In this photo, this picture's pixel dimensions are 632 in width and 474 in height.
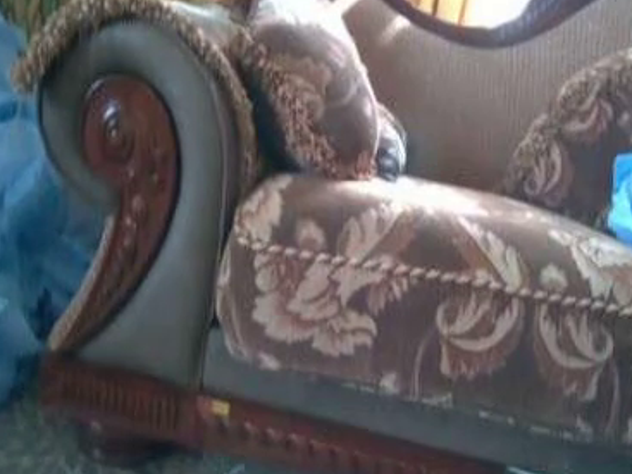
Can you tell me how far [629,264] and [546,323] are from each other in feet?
0.655

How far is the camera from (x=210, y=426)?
3.193ft

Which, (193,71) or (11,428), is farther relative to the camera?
(11,428)

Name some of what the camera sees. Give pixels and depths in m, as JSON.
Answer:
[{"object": "sofa", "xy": [514, 309], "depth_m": 0.841}]

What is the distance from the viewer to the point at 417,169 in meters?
1.628

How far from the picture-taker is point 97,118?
872 mm

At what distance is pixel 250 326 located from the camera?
85.8cm

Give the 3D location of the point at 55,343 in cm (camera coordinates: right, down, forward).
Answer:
(-43.7, 13.6, 96.2)

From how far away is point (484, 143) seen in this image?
1636 millimetres

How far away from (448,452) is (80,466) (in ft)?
2.183

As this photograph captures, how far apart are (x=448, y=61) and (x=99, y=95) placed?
1.115 meters

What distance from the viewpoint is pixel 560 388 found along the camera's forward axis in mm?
845

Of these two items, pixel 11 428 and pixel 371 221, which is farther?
pixel 11 428

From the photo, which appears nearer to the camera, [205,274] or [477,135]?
[205,274]

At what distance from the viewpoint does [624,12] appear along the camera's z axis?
5.495 ft

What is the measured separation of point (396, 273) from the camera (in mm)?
845

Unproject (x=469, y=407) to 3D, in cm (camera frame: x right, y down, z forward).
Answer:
(24.3, 20.1, 85.9)

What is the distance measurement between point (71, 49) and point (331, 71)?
40.9 cm
